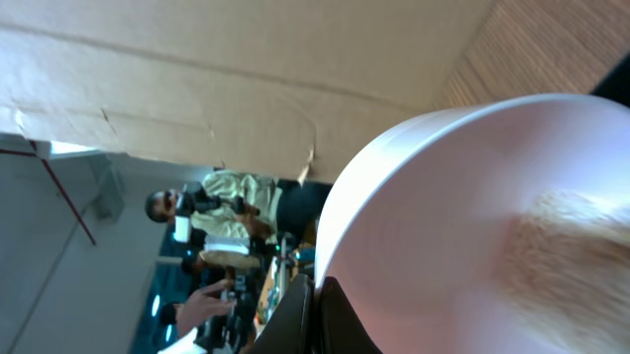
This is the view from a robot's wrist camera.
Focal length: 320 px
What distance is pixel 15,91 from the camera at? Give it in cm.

Approximately 31.6 cm

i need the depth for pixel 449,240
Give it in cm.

Approximately 14.4 cm

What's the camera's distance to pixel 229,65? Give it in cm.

Approximately 30.5 cm

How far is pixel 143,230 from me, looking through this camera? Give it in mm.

Approximately 3542 mm

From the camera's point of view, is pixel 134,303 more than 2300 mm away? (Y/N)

Y

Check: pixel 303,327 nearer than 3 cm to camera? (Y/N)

N

